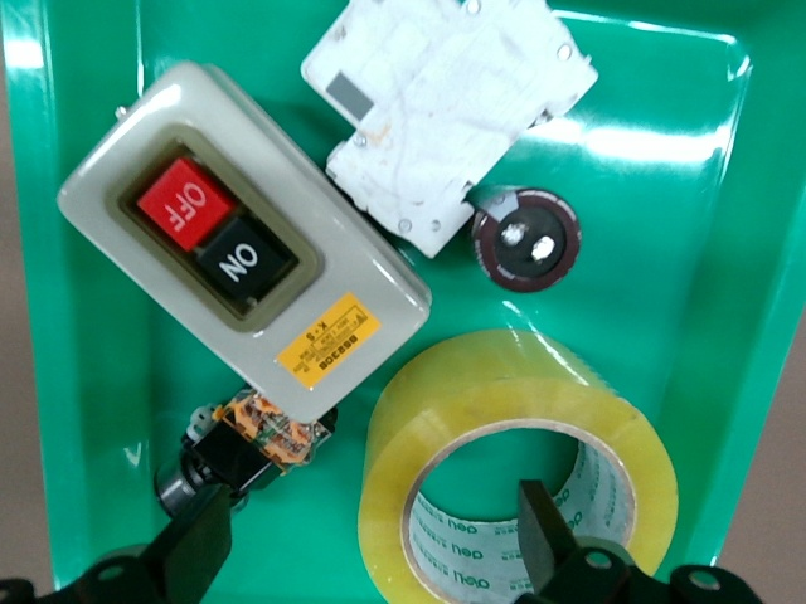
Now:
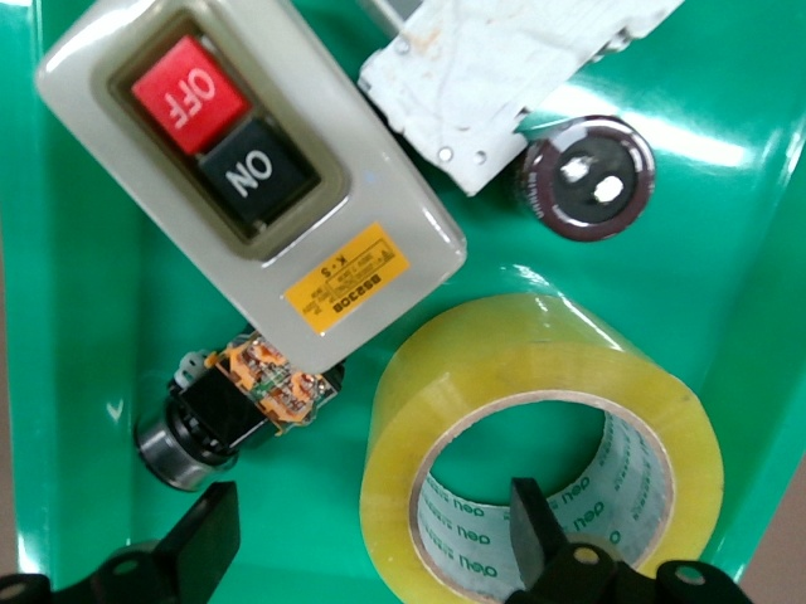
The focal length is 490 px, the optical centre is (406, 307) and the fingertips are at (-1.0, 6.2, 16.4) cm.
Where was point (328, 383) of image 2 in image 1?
[322, 426]
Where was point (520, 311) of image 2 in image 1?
[486, 349]
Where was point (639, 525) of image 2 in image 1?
[610, 530]
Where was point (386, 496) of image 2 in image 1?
[380, 523]
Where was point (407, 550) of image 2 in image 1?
[404, 570]
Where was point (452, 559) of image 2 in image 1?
[447, 575]
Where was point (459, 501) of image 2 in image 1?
[453, 521]
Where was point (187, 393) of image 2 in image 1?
[198, 445]
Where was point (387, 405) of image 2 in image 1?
[376, 441]
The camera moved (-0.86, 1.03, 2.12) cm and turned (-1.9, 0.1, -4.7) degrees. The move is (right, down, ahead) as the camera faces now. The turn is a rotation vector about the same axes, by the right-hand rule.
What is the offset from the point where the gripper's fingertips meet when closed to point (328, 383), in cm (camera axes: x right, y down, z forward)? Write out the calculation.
In image 1: (322, 426)
Lens distortion: small
With the camera's turn undone = (322, 426) rotated by (1.9, -0.1, 4.7) degrees = (313, 402)
Disparity in y = 402 - 383 = 19 px
Pixels from centre = 402 - 307 = 95 px
Depth = (focal length * move down - pixels from centre * move ahead) / disparity = (490 * 1.03 - 95 * 2.12) / 19 = (504.7 - 201.4) / 19 = 303.3 / 19 = 16.0 cm
Right of the camera = (x - centre x) * depth / focal length = (328 - 406) * 16.0 / 490 = -2.5 cm
Down from the camera = (y - centre y) * depth / focal length = (383 - 307) * 16.0 / 490 = 2.5 cm
From the fingertips = (right, down, depth) - fingertips = (-2.5, 2.5, 16.0) - (-1.0, 6.2, 16.4) = (-1.5, -3.7, -0.4) cm
If I closed now, would that point be between the fingertips? no
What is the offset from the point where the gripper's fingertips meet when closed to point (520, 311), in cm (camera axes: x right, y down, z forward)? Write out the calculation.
In image 1: (486, 349)
Lens distortion: small
With the camera's turn undone = (486, 349) rotated by (1.9, -0.1, 4.7) degrees = (482, 339)
Disparity in x = 482 - 520 = -38 px
Pixels from centre = 482 - 406 = 76 px
Depth = (focal length * move right - pixels from centre * move ahead) / disparity = (490 * (-0.86) - 76 * 2.12) / (-38) = (-421.4 - 161.12) / (-38) = -582.52 / (-38) = 15.3 cm
Right of the camera = (x - centre x) * depth / focal length = (520 - 406) * 15.3 / 490 = 3.6 cm
Down from the camera = (y - centre y) * depth / focal length = (311 - 307) * 15.3 / 490 = 0.1 cm
From the fingertips = (right, down, depth) - fingertips = (3.6, 0.1, 15.3) - (-1.0, 6.2, 16.4) = (4.6, -6.1, -1.1) cm
If I closed now, would that point be between the fingertips? no
